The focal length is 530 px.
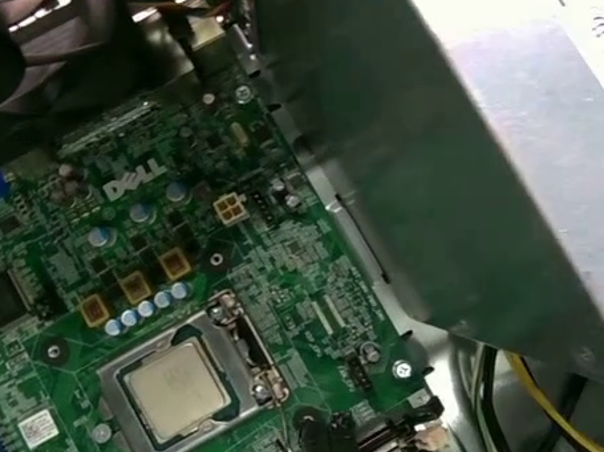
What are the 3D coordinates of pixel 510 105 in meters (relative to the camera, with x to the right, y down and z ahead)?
(0.032, -0.018, 0.080)

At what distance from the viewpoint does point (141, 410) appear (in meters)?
0.205

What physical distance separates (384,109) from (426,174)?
1.8 cm

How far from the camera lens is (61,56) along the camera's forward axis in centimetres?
15.1

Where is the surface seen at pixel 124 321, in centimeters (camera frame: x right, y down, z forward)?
(-7.0, 3.8, 20.6)

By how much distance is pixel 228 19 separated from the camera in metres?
0.230

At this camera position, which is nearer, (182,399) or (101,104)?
(101,104)

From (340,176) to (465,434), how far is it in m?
0.120

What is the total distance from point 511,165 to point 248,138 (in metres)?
0.156

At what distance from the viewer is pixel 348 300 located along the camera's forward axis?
0.715 feet

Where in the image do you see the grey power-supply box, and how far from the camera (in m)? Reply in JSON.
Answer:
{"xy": [562, 165], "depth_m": 0.079}

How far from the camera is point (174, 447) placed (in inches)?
8.10

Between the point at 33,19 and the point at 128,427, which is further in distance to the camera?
the point at 128,427

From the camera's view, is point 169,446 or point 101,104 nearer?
point 101,104

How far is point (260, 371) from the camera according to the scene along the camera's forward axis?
21.0cm

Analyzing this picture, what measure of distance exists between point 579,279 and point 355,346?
0.145 metres

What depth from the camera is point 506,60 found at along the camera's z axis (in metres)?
0.081

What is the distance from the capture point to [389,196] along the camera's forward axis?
15.5 cm
